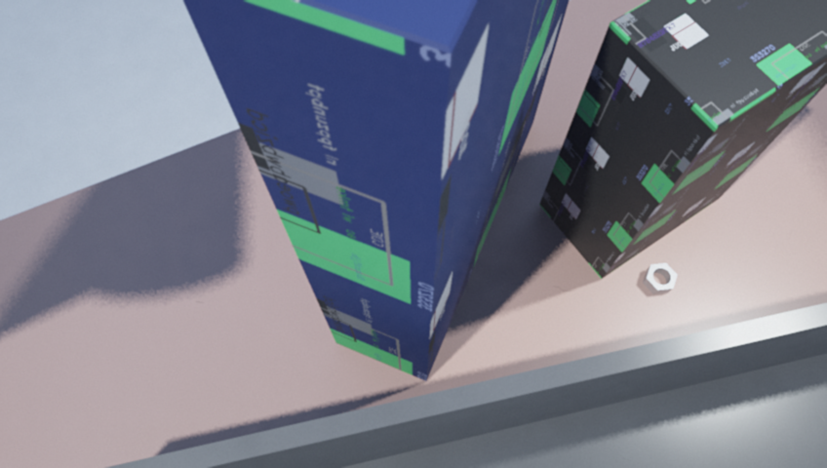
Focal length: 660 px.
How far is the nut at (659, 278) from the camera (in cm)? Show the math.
True span ~ 1.8 cm
Endpoints: (649, 267), (670, 290)
Apparent span = sqrt((670 - 649)**2 + (290 - 267)**2) = 31 px
Distance = focal length * true span / apparent span = 660 * 1.8 / 31 = 38.3 cm
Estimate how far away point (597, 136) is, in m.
0.320
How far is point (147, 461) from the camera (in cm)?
24.6
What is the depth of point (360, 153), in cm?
15.9
